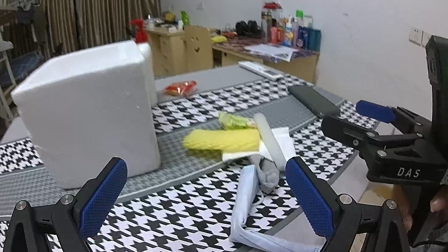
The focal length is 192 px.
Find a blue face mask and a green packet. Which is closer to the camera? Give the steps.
Blue face mask: pixel (242, 204), depth ≈ 16.4 cm
Green packet: pixel (232, 121), depth ≈ 31.6 cm
Comparison: 16.4 < 31.6
Closer to the camera: blue face mask
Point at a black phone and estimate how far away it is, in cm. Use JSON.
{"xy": [313, 100], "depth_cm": 42.5}
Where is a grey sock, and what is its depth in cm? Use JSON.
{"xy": [267, 172], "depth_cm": 22.6}
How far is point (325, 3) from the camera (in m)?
0.936
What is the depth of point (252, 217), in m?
0.191
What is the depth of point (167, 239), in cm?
16.7
